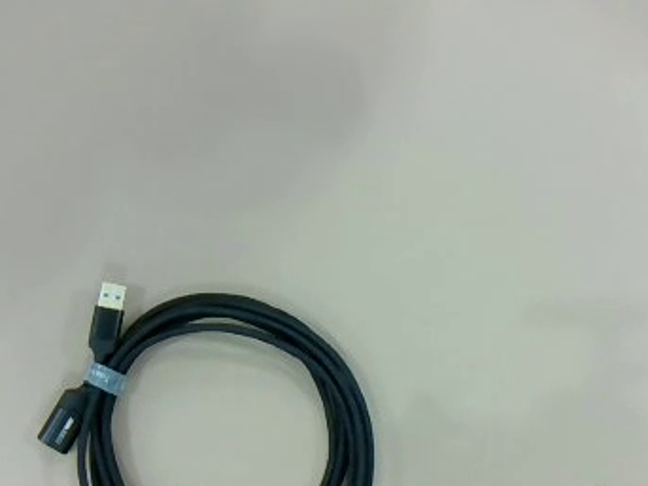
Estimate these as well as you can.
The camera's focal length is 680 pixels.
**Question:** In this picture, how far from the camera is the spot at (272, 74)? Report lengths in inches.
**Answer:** Approx. 15.0 in.

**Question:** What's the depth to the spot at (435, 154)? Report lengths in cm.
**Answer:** Approx. 38.5 cm.

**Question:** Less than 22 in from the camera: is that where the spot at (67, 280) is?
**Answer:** Yes.

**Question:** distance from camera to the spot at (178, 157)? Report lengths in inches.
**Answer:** Approx. 14.4 in.

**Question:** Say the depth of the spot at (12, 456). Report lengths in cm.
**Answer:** Approx. 32.4 cm.

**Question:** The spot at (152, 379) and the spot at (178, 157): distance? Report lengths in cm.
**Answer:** Approx. 11.9 cm.

